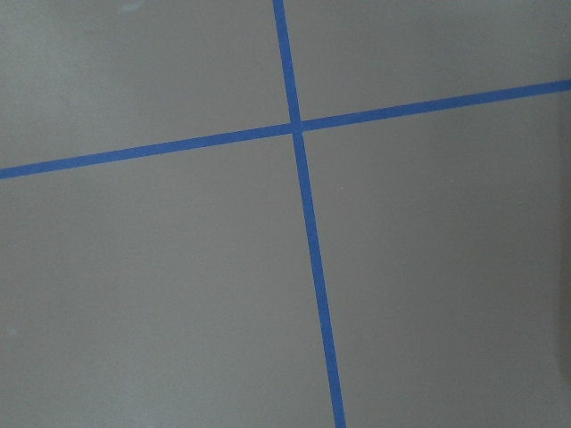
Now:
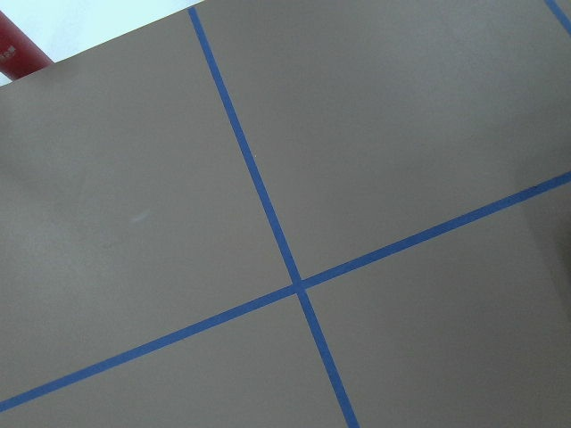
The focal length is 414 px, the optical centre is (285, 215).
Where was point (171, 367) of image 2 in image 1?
[144, 179]
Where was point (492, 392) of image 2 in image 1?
[456, 270]
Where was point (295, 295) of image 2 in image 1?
[291, 135]
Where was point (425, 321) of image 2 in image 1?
[414, 190]
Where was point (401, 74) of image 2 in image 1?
out of view
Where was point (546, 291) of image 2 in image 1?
[543, 188]
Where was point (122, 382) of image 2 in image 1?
[89, 183]
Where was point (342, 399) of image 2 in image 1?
[311, 245]
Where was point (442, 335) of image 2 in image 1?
[426, 208]
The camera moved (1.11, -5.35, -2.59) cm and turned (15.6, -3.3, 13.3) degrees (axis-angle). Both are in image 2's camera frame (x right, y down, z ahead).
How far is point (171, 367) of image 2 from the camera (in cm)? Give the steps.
In image 1: (144, 179)
Lens distortion: small
With the camera's turn undone = (144, 179) rotated by (-15.6, 3.3, -13.3) degrees = (176, 323)
Shift in y = 323 - 367 = -44 px
Pixels from centre = 323 - 215 = 108 px
Depth = (focal length · move down - pixels from centre · move ahead) / shift = (414 · (-5.35) - 108 · (-2.59)) / (-44) = (-2214.9 - (-279.72)) / (-44) = -1935.18 / (-44) = 44.0 cm
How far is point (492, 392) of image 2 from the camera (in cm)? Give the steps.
In image 1: (456, 270)
Lens distortion: small
With the camera's turn undone = (456, 270) rotated by (-15.6, 3.3, -13.3) degrees = (519, 345)
Shift in y = 345 - 392 = -47 px
Pixels from centre = 345 - 215 = 130 px
Depth = (focal length · move down - pixels from centre · move ahead) / shift = (414 · (-5.35) - 130 · (-2.59)) / (-47) = (-2214.9 - (-336.7)) / (-47) = -1878.2 / (-47) = 40.0 cm
